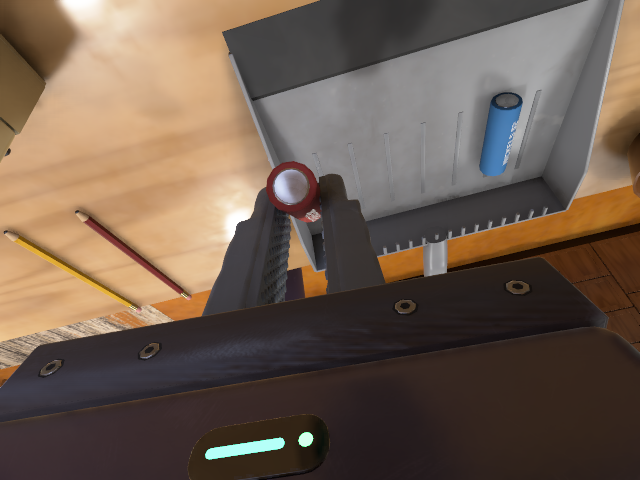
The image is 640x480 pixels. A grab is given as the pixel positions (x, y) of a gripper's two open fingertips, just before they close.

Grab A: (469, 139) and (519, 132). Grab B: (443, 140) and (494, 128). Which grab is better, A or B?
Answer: A

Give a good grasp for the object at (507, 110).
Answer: [[469, 140], [519, 127]]

